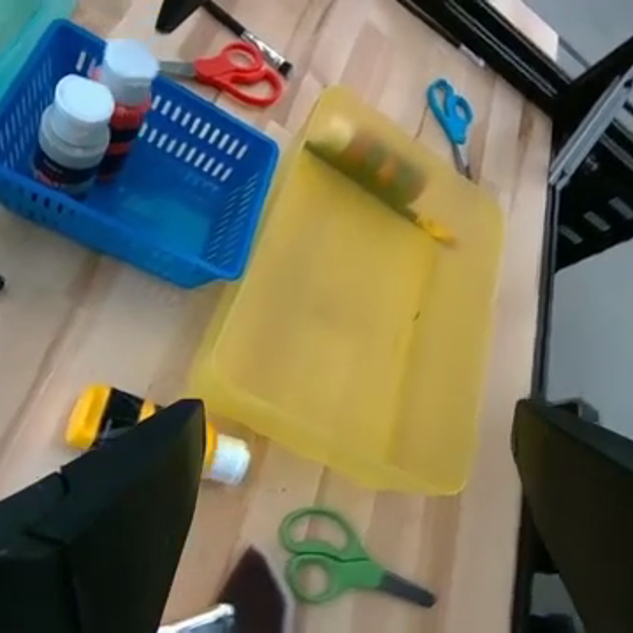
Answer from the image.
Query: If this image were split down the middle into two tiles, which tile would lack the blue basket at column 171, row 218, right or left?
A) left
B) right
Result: B
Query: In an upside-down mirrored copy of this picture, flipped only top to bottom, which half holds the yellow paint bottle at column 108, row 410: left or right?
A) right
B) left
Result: B
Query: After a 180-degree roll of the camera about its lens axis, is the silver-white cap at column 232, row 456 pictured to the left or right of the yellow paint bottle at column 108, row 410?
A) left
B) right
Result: A
